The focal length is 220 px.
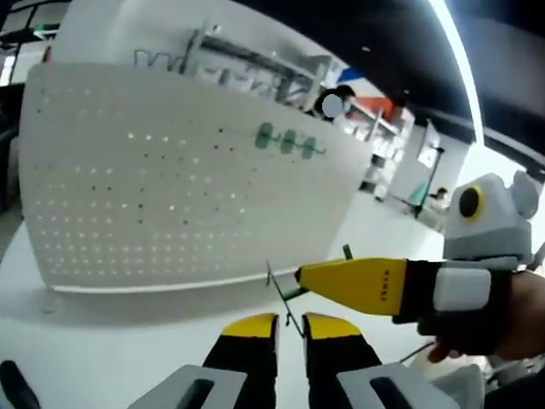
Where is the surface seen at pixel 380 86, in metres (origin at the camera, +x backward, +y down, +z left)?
(-3.534, -2.300, -2.044)

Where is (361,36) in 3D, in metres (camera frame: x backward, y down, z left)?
(-2.277, -2.331, -1.179)

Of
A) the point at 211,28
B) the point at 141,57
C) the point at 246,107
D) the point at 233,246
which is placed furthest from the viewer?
the point at 141,57

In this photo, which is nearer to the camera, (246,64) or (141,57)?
(141,57)

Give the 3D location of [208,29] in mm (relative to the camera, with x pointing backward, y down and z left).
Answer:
(-1603, -1669, 643)

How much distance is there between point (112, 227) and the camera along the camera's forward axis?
28.1 centimetres

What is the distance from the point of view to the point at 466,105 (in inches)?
105.56

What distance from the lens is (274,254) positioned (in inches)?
19.80

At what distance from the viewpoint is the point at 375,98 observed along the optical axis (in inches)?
147.92

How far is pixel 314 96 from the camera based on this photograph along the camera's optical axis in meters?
2.549

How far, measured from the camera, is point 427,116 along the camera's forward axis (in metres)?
3.942

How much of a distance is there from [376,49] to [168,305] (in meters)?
3.658

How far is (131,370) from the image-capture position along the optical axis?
0.682ft

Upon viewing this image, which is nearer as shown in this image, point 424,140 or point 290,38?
point 424,140

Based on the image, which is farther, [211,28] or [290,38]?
[290,38]

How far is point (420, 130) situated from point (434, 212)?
2.682m

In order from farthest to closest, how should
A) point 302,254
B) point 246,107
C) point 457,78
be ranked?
point 457,78 → point 302,254 → point 246,107

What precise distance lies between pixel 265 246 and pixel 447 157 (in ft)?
18.767

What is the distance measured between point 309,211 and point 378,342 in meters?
0.343

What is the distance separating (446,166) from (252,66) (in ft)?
15.764

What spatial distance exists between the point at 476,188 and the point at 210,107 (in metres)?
0.318

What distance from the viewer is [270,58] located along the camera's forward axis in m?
2.094

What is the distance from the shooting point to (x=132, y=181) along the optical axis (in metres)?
0.273
